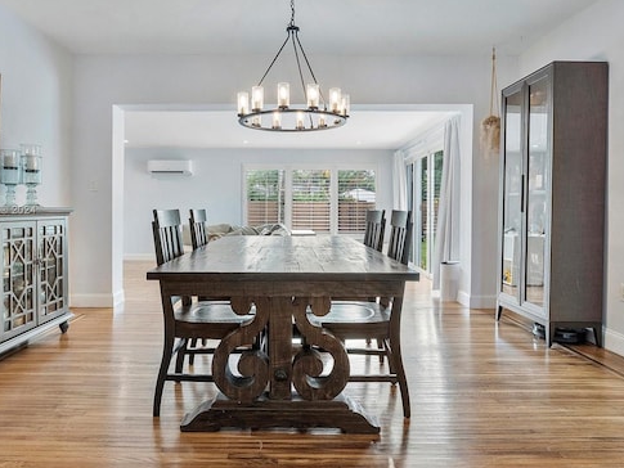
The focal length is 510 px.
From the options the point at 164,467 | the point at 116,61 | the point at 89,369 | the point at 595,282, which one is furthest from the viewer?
the point at 116,61

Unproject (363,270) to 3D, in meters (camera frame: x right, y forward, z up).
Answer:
(0.21, 2.14, -0.15)

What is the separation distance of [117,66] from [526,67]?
3.84 meters

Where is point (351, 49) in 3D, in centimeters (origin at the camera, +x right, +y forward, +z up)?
(36, 464, 170)

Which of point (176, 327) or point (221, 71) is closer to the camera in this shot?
point (176, 327)

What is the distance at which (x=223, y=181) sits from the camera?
10.1 metres

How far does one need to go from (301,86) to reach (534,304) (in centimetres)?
277

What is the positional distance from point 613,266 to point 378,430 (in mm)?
2303

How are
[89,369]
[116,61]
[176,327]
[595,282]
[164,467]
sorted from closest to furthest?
[164,467]
[176,327]
[89,369]
[595,282]
[116,61]

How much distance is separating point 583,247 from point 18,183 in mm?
4016

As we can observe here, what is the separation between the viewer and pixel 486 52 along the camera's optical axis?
4.78m

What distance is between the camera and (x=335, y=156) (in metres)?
10.3

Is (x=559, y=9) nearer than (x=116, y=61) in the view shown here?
Yes

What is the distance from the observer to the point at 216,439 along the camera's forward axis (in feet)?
6.92

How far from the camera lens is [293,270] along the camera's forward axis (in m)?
2.13

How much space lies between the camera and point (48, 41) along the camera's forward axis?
13.9 feet

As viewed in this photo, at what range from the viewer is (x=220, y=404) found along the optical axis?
2208 millimetres

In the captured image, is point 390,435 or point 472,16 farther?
point 472,16

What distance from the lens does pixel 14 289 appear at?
3118 millimetres

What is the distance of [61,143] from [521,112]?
4.00 m

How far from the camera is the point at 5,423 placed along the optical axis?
2.21 metres

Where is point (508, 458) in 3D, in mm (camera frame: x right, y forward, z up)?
(743, 2025, -850)

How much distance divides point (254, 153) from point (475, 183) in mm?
5898
